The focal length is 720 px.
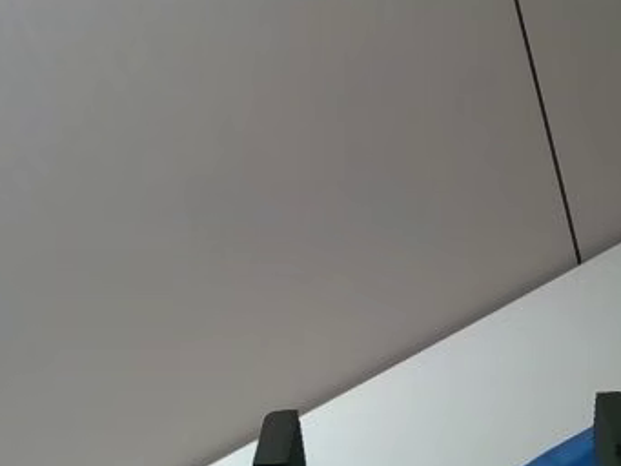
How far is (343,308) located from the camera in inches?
22.25

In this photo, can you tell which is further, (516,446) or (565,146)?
(565,146)

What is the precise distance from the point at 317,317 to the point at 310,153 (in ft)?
0.414

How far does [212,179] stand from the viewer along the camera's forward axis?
1.678 ft

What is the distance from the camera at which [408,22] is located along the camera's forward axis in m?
0.534

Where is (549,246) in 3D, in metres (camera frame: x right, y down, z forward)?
(0.212, 0.013, 0.620)

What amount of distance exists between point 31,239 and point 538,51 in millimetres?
407

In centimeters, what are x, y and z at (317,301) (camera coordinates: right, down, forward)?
(0.7, 5.1, 55.7)

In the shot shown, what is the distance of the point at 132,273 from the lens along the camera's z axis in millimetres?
505

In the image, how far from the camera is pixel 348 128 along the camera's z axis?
53.7 centimetres

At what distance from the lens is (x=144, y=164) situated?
0.495m

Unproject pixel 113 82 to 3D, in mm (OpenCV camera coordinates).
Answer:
(-126, -98, 478)

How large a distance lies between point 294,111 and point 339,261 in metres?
0.120

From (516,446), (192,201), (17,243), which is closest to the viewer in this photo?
(516,446)

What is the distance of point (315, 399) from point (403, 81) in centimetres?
25.6

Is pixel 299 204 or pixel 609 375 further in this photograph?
pixel 299 204

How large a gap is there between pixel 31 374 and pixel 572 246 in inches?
17.40

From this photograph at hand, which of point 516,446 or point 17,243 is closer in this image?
point 516,446

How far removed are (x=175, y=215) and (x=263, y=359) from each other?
0.418ft

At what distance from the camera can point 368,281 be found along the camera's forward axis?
0.568 m

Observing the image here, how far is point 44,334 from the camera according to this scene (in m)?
0.493

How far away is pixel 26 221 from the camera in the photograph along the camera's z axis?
0.476m

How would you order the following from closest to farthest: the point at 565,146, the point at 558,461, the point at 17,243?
the point at 558,461 → the point at 17,243 → the point at 565,146
